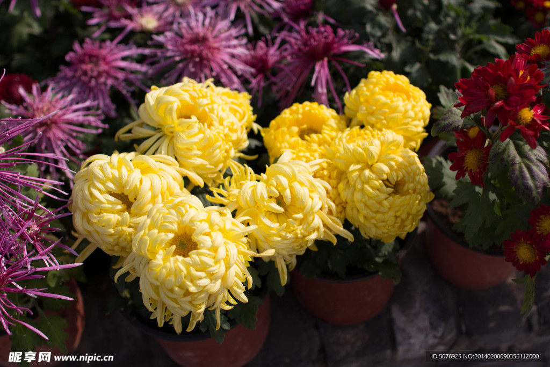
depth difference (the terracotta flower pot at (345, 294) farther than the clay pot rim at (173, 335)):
125 millimeters
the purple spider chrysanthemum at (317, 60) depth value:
794 millimeters
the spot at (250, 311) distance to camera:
692 millimeters
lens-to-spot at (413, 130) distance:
647 millimeters
